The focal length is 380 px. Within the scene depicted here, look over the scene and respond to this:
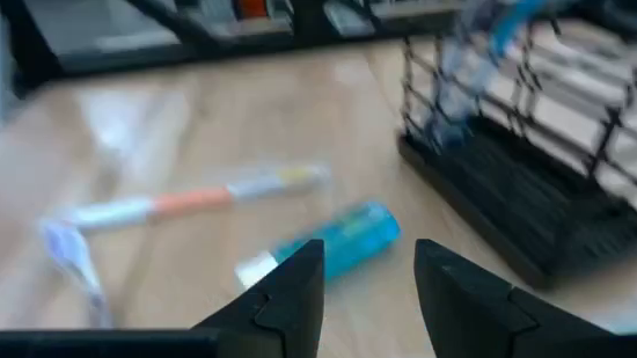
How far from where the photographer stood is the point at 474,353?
0.222 feet

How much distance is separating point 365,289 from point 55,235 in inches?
7.55

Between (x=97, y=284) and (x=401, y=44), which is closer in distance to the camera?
(x=97, y=284)

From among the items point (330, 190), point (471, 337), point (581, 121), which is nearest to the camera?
point (471, 337)

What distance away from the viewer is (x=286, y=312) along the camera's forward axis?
63 mm

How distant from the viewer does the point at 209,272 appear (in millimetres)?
217

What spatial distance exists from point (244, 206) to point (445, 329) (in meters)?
0.199

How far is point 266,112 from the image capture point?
1.239ft

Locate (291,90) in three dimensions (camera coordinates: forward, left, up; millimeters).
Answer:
(417, 30, 97)

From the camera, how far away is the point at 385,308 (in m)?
0.185

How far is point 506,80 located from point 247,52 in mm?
322

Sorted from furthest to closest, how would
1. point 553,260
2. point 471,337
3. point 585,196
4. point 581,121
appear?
point 581,121
point 585,196
point 553,260
point 471,337

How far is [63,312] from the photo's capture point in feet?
0.677

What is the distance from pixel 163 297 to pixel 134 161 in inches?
6.41

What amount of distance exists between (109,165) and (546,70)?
1.450 feet

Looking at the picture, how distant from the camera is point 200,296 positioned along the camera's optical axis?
0.672 ft

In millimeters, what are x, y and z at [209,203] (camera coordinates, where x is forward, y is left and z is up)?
(269, 78, -18)

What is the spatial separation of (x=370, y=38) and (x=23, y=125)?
421mm

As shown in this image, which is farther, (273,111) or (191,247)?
(273,111)

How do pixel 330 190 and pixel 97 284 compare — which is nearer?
pixel 97 284

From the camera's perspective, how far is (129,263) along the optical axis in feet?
0.756

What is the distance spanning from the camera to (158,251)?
236 mm

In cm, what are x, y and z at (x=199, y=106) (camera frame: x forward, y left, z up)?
(40.8, 12.7, 7.8)
